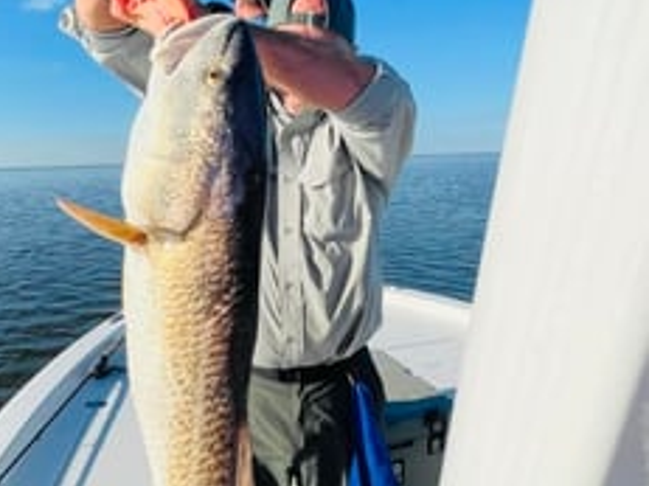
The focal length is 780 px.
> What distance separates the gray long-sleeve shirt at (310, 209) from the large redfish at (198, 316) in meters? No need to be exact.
About 0.5 metres.
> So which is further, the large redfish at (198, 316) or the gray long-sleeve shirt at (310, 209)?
The gray long-sleeve shirt.
